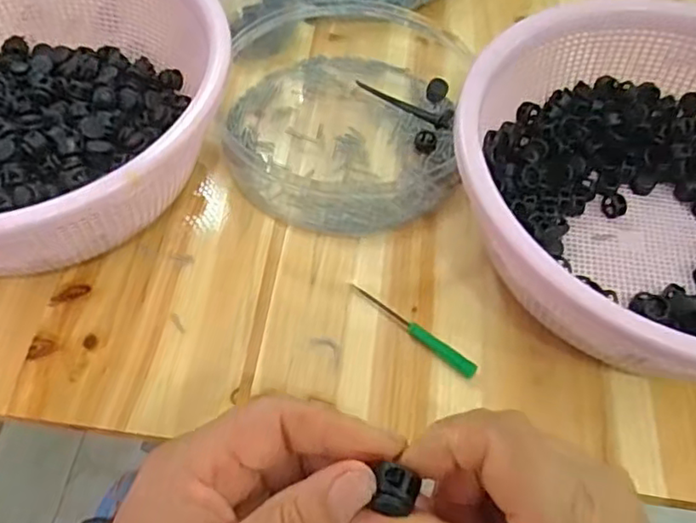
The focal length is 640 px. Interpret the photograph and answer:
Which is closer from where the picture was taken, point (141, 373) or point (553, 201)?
point (141, 373)

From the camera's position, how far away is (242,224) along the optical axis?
1.499ft

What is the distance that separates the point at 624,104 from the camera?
488 mm

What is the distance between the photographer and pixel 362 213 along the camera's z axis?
44.7cm

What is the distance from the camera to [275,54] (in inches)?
21.78

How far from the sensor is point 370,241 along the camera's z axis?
1.484ft

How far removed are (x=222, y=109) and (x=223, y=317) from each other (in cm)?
18.3

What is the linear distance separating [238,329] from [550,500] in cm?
26.2

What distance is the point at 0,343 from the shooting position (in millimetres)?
399

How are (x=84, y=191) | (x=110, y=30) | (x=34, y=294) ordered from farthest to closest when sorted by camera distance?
(x=110, y=30) > (x=34, y=294) > (x=84, y=191)

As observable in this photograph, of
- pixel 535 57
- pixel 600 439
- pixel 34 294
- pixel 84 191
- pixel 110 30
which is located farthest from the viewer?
pixel 110 30

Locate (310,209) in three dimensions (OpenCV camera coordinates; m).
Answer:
(-0.028, -0.038, 0.465)

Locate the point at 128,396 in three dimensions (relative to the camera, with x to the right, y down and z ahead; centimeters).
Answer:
(-13.2, 8.1, 38.3)

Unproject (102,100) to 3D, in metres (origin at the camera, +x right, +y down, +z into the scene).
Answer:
(-0.176, -0.115, 0.457)

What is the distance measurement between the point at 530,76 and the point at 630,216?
0.127 meters

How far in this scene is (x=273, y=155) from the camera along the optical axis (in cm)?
49.0

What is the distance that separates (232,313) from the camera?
16.43 inches

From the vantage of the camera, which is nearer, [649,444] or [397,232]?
[649,444]

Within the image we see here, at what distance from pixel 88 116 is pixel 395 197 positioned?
0.222 m

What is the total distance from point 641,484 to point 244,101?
39.3cm

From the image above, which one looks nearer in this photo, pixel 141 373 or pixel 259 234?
pixel 141 373

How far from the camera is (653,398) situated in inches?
15.46

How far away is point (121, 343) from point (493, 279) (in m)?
0.248
